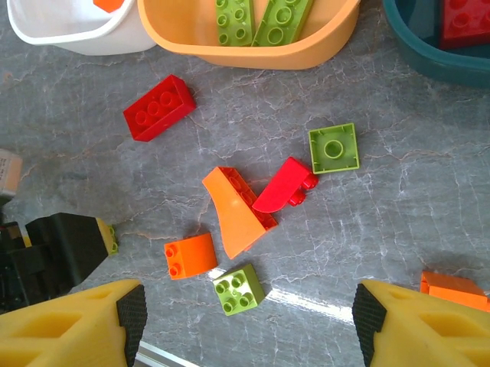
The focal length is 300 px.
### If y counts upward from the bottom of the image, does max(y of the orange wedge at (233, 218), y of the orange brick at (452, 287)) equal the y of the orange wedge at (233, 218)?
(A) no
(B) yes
B

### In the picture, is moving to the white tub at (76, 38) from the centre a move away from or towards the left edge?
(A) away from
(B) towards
B

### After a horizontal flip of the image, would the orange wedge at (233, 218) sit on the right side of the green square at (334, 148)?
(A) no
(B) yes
B

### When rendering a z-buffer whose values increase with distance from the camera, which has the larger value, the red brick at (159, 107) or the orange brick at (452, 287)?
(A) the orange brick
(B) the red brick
B

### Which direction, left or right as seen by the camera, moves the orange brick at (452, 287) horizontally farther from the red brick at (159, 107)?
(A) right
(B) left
A

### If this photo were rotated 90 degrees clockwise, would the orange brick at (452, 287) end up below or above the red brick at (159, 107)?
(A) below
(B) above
A

